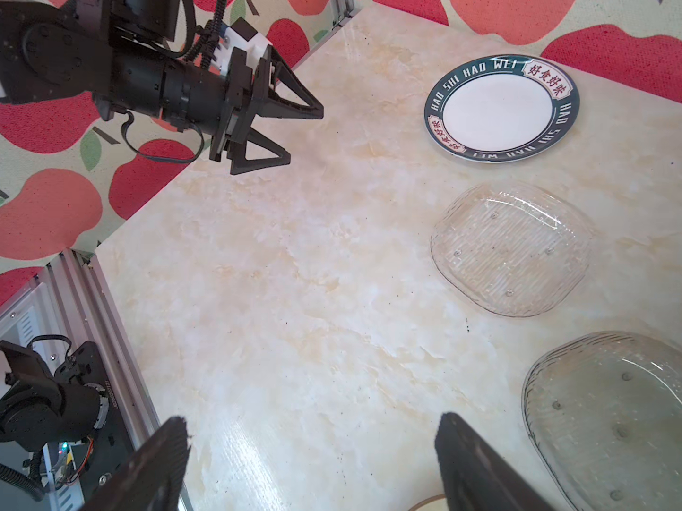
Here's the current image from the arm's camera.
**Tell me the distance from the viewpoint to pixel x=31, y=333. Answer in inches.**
19 in from the camera.

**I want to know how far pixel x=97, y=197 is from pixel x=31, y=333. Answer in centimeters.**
Roughly 24 cm.

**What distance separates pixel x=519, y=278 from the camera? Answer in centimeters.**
I'd say 36 cm.

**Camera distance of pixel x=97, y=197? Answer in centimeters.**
The camera is 55 cm from pixel x=97, y=197.

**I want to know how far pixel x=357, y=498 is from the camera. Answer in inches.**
Depth: 12 in.

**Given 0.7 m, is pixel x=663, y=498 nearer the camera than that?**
yes

